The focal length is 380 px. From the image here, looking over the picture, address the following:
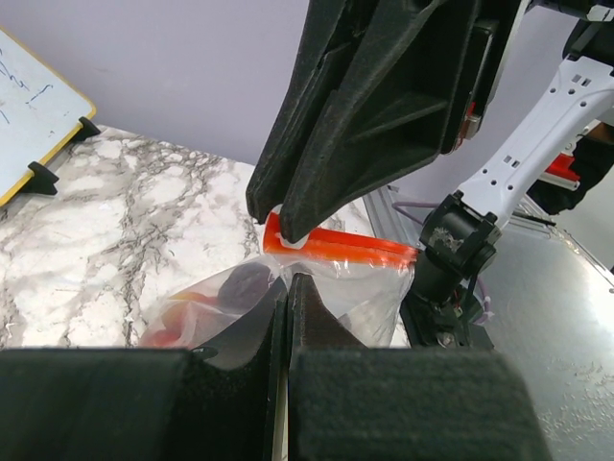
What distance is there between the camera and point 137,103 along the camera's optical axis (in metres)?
0.630

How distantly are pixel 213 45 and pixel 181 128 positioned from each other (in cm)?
15.0

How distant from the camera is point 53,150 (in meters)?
0.471

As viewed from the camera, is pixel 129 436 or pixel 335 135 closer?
pixel 129 436

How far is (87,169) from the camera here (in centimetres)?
51.1

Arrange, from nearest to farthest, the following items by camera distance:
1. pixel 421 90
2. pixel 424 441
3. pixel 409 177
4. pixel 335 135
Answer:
pixel 424 441 < pixel 335 135 < pixel 421 90 < pixel 409 177

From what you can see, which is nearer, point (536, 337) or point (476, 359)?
point (476, 359)

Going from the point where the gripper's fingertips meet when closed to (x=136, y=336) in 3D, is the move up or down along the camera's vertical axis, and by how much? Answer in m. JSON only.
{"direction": "down", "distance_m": 0.074}

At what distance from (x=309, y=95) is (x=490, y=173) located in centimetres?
37.9

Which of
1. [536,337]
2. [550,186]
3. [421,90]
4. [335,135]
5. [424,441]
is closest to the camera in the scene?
[424,441]

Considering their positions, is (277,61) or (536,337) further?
(277,61)

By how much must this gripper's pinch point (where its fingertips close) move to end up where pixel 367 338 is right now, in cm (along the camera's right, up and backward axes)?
(3.5, -3.1, -3.0)

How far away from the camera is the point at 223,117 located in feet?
2.145

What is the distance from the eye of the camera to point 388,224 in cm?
66.6

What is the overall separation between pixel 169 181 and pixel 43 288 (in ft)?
0.796

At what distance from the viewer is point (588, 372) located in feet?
1.674

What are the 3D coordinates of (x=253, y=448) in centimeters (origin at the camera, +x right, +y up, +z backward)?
(-0.9, -3.4, -6.0)

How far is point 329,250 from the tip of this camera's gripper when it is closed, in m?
0.020

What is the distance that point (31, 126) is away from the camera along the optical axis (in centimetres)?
46.4

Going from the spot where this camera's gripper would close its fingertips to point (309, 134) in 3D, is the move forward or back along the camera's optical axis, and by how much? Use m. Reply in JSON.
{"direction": "back", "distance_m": 0.027}

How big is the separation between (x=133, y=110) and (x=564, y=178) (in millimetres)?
1358

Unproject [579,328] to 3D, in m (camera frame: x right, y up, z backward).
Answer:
(0.427, -0.148, -0.590)

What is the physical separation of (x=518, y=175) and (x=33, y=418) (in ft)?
1.545

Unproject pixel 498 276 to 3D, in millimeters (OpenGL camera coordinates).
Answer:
(320, -69, -637)

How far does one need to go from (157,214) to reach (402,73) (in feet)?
1.382

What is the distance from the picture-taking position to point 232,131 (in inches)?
26.34

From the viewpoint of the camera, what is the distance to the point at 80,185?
47.9cm
